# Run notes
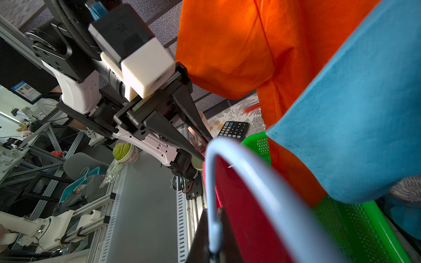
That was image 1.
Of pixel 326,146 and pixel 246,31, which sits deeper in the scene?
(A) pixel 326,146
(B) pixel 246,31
(B) pixel 246,31
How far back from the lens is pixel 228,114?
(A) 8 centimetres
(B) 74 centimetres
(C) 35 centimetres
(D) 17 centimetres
(B) 74 centimetres
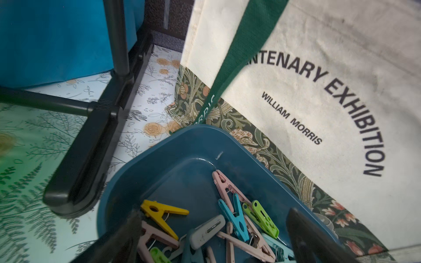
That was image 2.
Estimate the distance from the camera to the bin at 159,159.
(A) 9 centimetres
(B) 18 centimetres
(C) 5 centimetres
(B) 18 centimetres
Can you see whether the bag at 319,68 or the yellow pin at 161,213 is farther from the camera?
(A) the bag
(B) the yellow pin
(B) the yellow pin
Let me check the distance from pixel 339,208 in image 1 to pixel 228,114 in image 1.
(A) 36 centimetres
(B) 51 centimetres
(B) 51 centimetres
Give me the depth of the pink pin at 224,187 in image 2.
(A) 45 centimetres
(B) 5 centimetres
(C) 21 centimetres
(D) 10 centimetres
(C) 21 centimetres
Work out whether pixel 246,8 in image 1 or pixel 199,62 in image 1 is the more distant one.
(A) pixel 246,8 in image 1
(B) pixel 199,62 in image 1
(B) pixel 199,62 in image 1
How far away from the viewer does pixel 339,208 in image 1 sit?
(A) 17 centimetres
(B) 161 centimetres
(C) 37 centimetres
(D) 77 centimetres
(C) 37 centimetres
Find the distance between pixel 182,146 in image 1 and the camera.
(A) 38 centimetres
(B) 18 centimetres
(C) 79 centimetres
(B) 18 centimetres
